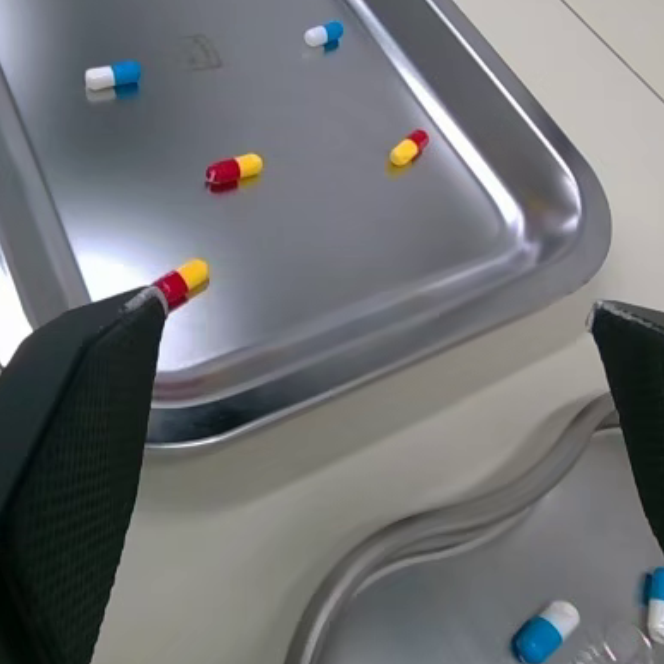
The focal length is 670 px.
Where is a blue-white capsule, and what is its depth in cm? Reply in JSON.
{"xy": [120, 74], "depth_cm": 24.4}
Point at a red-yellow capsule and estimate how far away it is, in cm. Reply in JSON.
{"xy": [416, 143], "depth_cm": 26.0}
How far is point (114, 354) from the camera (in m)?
0.081
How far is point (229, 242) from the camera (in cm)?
22.2
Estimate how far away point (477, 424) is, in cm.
20.7
